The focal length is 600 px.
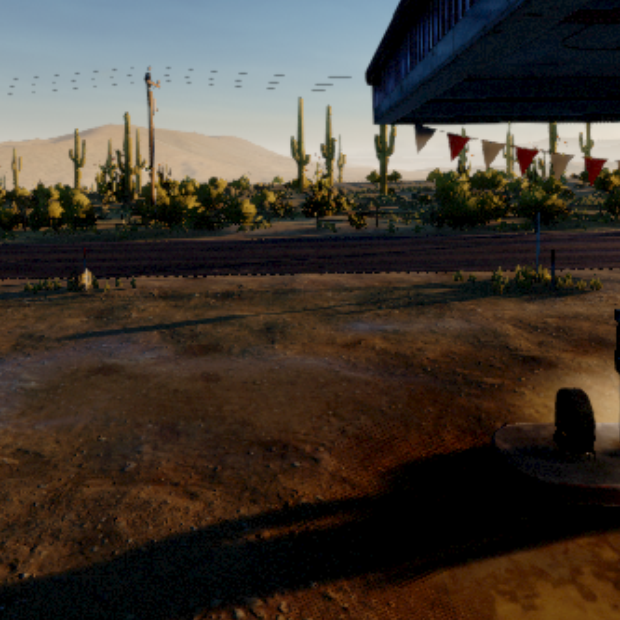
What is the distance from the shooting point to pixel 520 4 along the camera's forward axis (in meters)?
2.15

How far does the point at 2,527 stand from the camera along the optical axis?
241 inches

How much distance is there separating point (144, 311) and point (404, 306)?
600 cm

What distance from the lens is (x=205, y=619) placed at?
4995mm

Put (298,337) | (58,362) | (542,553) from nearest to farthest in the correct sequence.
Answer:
1. (542,553)
2. (58,362)
3. (298,337)

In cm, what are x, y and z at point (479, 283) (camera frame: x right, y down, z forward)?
(444, -77, 1585)

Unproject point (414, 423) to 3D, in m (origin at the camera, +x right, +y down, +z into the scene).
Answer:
(1.37, 1.43, 8.32)

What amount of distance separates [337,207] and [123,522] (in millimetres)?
30890

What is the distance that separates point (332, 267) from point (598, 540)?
13035 millimetres

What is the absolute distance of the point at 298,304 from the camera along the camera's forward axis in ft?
46.8

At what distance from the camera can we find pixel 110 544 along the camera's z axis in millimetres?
5851

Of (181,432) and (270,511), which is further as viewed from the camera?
(181,432)

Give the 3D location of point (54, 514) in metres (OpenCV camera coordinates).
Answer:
(-2.53, 1.96, 6.32)

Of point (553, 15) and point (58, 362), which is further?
point (58, 362)

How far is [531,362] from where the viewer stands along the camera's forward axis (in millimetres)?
10257

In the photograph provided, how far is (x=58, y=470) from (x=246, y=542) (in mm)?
2664

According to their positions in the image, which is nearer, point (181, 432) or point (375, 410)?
point (181, 432)

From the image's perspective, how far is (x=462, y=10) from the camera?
10.2ft

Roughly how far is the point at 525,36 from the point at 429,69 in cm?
141

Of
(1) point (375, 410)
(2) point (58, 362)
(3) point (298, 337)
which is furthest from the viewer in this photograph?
(3) point (298, 337)

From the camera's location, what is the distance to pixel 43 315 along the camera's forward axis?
13856mm

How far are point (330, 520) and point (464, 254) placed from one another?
15368mm

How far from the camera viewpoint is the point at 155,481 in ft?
22.7
